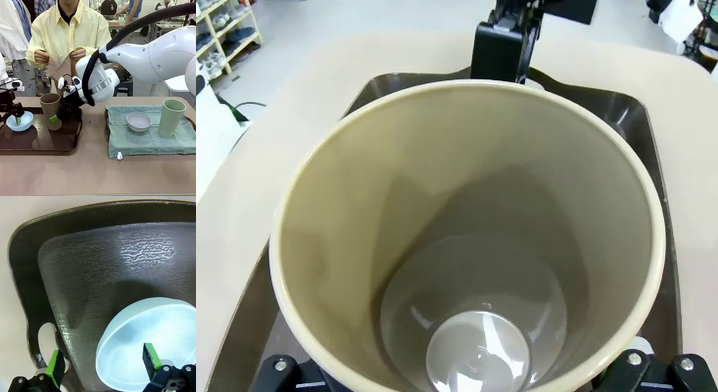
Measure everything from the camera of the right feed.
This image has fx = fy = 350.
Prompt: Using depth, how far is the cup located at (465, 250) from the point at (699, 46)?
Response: It's about 266.0cm.

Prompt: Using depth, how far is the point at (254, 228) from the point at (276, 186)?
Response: It's about 4.8cm.

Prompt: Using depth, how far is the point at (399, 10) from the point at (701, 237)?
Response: It's about 309.8cm.

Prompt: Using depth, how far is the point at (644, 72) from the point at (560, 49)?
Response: It's about 11.6cm.

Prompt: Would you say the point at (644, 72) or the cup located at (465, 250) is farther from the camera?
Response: The more distant is the point at (644, 72).

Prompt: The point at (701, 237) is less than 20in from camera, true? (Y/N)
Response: Y

